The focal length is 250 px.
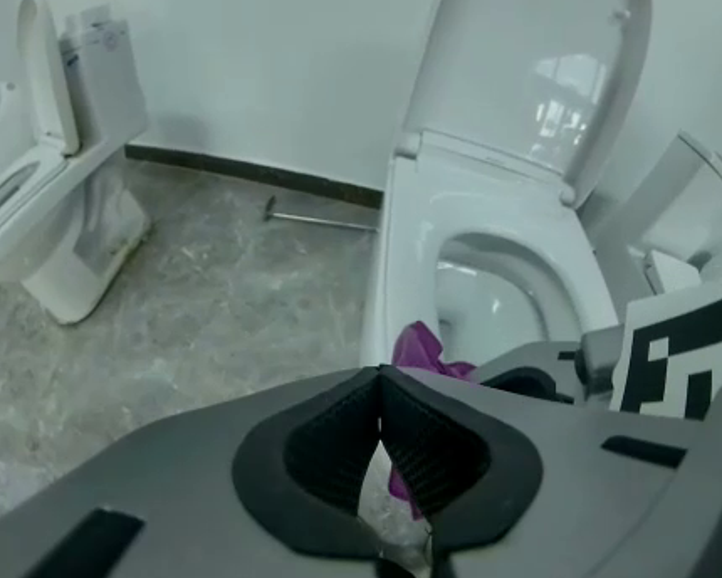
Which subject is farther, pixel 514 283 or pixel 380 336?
pixel 514 283

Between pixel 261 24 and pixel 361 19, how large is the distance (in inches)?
12.65

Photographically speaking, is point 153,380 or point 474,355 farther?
point 153,380

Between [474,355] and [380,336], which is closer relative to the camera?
[380,336]

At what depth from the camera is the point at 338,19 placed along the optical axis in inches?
18.30

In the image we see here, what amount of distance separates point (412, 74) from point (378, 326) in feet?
1.192

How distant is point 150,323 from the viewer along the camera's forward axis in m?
0.653

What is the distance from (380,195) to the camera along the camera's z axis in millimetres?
956

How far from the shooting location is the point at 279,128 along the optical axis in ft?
2.608

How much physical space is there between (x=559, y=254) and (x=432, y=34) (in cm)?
41.3

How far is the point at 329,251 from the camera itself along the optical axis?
87.4cm

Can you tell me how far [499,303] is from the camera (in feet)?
1.625

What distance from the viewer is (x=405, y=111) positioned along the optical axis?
0.340 metres

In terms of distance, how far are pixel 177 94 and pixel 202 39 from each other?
27.9cm

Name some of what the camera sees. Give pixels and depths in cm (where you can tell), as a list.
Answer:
- cloth (417, 352): 20.3 cm
- lid (549, 27)

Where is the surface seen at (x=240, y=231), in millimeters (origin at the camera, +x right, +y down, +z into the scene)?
(-443, -201, 872)

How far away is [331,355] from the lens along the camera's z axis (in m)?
0.692

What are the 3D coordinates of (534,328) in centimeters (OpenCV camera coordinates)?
(32.3, 8.5, 42.6)
